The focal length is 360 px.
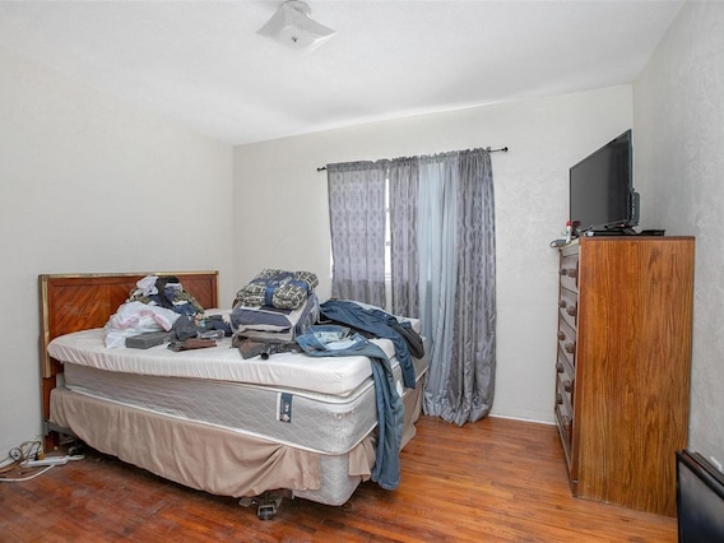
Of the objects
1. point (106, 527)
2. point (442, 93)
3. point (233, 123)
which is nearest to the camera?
point (106, 527)

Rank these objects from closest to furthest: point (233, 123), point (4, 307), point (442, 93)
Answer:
point (4, 307) < point (442, 93) < point (233, 123)

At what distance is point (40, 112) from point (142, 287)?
4.38 feet

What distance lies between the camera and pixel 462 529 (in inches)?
67.9

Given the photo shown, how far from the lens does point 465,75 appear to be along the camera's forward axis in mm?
2585

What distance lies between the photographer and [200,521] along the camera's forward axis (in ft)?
5.86

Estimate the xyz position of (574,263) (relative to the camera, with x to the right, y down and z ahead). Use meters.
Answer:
(1.25, -0.05, 2.14)

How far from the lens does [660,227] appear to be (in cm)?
217

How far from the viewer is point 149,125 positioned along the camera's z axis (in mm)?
3191

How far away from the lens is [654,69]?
2273mm

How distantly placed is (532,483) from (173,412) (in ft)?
6.87

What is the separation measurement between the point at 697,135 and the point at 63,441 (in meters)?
4.15

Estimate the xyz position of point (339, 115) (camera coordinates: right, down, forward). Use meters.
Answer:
(-0.21, -1.43, 3.32)

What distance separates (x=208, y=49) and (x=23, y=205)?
62.4 inches

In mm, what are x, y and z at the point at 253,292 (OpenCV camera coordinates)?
(-730, 140, 2415)

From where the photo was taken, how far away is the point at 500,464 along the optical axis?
2.33 meters

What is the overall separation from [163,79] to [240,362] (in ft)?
7.17

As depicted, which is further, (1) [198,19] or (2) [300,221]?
(2) [300,221]

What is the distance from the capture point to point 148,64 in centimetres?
243

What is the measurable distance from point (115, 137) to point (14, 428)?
7.20ft

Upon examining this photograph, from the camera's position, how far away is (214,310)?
346cm

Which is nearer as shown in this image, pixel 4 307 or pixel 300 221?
pixel 4 307
